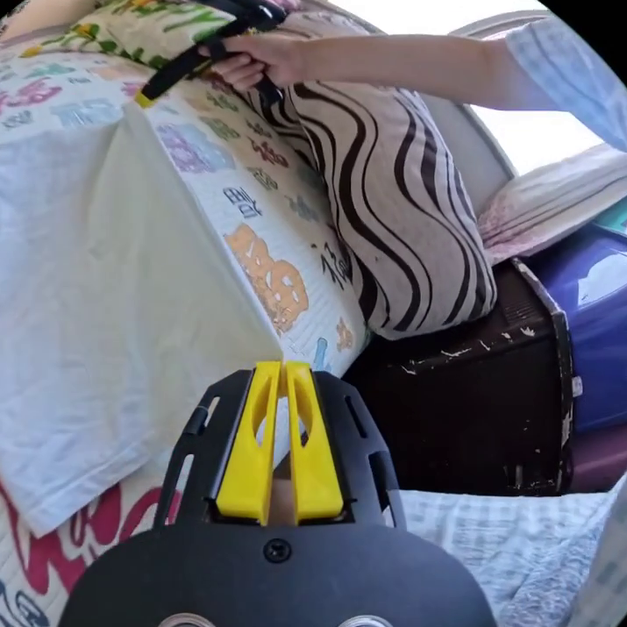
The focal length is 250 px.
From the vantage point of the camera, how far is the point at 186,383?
0.164 metres

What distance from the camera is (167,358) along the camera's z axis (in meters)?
0.162

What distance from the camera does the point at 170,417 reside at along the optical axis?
146 millimetres

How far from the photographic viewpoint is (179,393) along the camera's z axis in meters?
0.157

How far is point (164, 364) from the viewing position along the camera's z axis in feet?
0.519

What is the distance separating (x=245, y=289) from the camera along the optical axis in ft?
0.773

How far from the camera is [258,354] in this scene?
8.63 inches

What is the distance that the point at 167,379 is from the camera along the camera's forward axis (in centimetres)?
15.6
